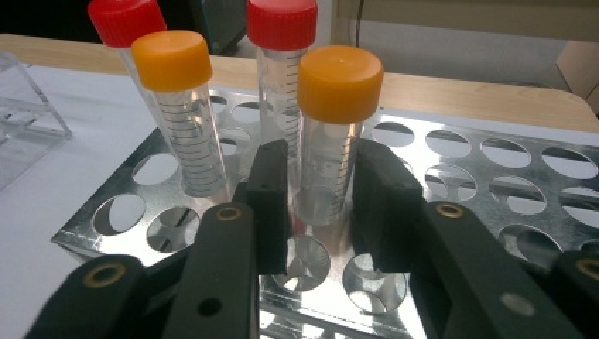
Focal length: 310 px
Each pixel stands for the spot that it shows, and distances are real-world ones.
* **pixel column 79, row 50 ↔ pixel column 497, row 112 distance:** 53.0 cm
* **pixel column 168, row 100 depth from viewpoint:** 9.1 cm
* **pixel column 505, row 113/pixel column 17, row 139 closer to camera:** Pixel column 17, row 139
